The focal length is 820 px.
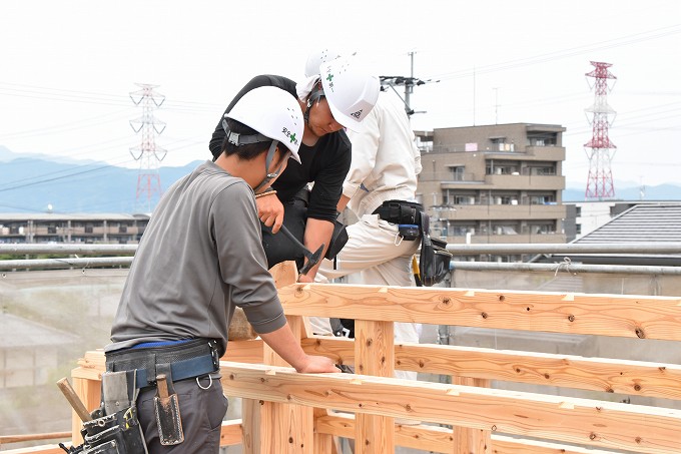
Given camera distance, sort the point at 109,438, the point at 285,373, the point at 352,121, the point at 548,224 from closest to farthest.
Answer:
the point at 109,438 → the point at 285,373 → the point at 352,121 → the point at 548,224

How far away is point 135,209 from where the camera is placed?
2144 inches

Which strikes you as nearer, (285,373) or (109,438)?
(109,438)

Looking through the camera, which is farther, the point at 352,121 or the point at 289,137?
the point at 352,121

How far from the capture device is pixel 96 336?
650 centimetres

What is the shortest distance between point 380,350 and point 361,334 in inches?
4.9

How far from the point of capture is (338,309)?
13.1 feet

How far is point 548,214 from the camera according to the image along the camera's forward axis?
7438 cm

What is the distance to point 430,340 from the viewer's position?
7156 millimetres

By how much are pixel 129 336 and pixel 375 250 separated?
9.36 ft

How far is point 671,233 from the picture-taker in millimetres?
12547

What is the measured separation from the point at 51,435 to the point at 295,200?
2690 millimetres

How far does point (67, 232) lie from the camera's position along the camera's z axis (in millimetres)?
55625

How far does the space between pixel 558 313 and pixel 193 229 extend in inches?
67.2

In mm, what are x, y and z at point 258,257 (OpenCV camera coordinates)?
(-276, 102, 2764)

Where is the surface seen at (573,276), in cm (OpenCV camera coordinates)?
(181, 38, 635)

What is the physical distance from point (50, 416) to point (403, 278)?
9.64 feet

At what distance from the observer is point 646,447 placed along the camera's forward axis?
8.30 feet

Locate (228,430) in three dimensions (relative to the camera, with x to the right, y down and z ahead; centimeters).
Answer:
(-66, 121, 486)

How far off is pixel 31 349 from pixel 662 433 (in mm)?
5014

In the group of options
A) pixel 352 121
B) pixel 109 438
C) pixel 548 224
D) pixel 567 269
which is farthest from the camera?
pixel 548 224

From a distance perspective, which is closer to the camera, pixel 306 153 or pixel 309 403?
pixel 309 403

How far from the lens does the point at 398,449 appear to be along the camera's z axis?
6.76m
